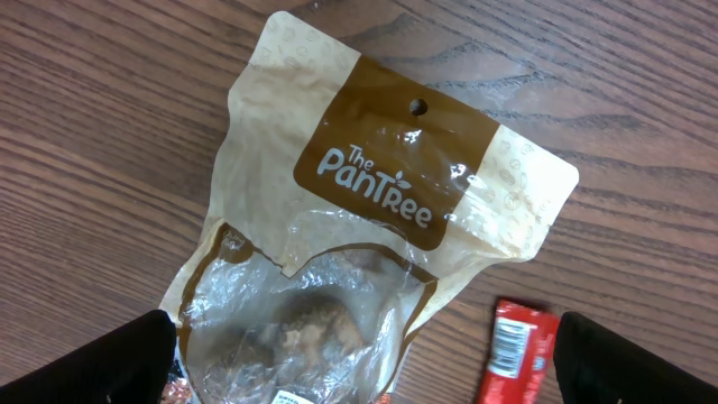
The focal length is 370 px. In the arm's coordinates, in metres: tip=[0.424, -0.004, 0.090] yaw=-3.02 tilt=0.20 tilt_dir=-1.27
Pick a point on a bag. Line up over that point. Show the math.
Bag: pixel (381, 213)
Where the gripper would land: (363, 241)
Error right in the picture ~ 0.008 m
Error up in the picture ~ 0.013 m
Picture right, in the arm's axes = (cos(yaw), sin(yaw)) = (cos(-3.02), sin(-3.02)) = (-0.993, -0.121)
Picture up, in the arm's axes = (-sin(yaw), cos(yaw)) = (0.121, -0.993)
Move = error right * picture right + error up * picture up = 0.008 * (-0.993, -0.121) + 0.013 * (0.121, -0.993) = (-0.006, -0.014) m
Target = tip + move = (0.424, -0.004) + (-0.006, -0.014) = (0.418, -0.018) m
Distance to move = sqrt((-0.006)**2 + (-0.014)**2) = 0.015 m
Lined up to begin with (within 0.02 m)? 0.015 < 0.02, so yes
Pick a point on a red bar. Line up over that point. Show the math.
Red bar: pixel (514, 350)
Where the gripper would land: (363, 241)
Error right in the picture ~ 0.080 m
Error up in the picture ~ -0.068 m
Picture right, in the arm's axes = (cos(yaw), sin(yaw)) = (cos(-3.02), sin(-3.02)) = (-0.993, -0.121)
Picture up, in the arm's axes = (-sin(yaw), cos(yaw)) = (0.121, -0.993)
Move = error right * picture right + error up * picture up = 0.080 * (-0.993, -0.121) + (-0.068) * (0.121, -0.993) = (-0.088, 0.058) m
Target = tip + move = (0.424, -0.004) + (-0.088, 0.058) = (0.336, 0.054) m
Distance to move = sqrt((-0.088)**2 + 0.058**2) = 0.105 m
Lined up to begin with (within 0.02 m)? 0.105 >= 0.02, so no
